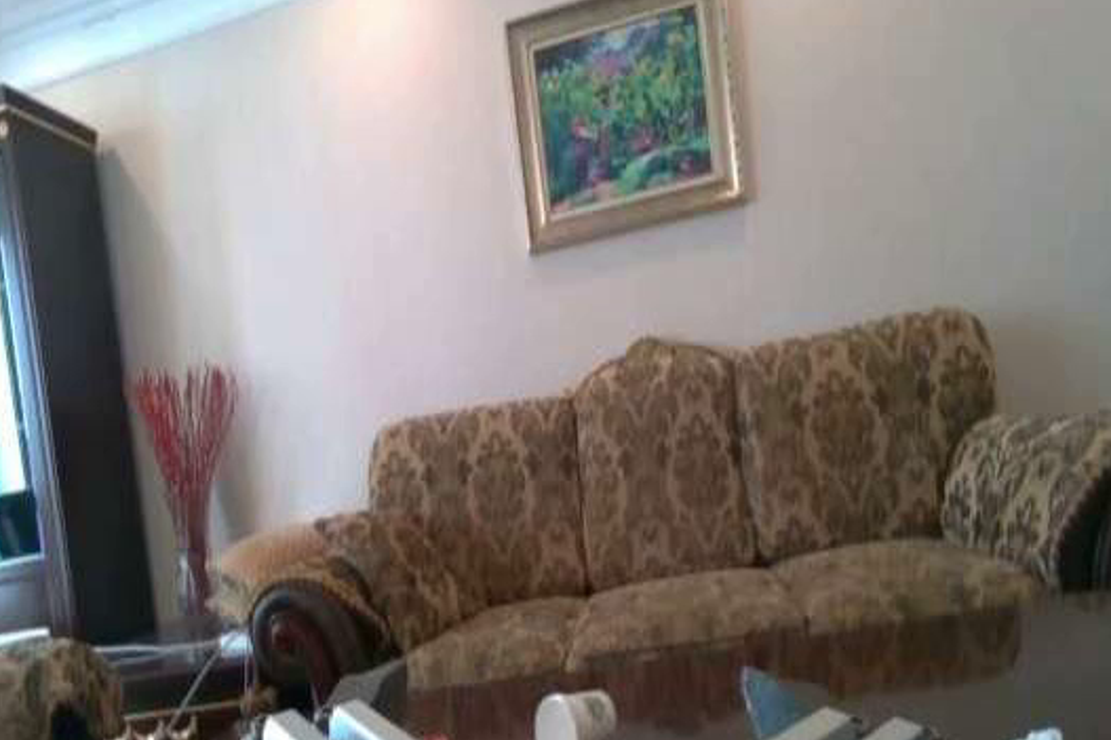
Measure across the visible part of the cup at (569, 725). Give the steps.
True size ≈ 11.1 cm
Edges: (534, 725), (616, 725)
Size in the image = 616 − 534 = 82 px
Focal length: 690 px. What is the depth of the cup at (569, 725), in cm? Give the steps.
Distance from the camera = focal length × true size / size in the image = 690 × 11.1 / 82 = 93.4 cm
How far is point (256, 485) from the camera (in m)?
2.838
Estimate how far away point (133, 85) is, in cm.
289.5
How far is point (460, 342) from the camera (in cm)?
267.7
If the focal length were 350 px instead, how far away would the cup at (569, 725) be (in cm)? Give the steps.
Distance from the camera = focal length × true size / size in the image = 350 × 11.1 / 82 = 47.4 cm
